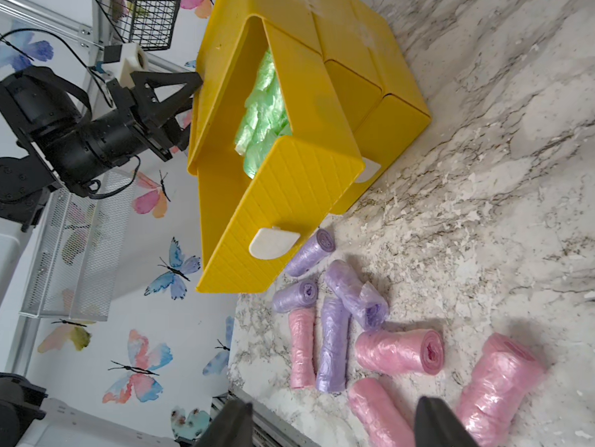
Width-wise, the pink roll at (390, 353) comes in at 4 cm.
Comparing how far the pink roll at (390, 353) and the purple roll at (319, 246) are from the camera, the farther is the purple roll.
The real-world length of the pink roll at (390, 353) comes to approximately 9 cm.
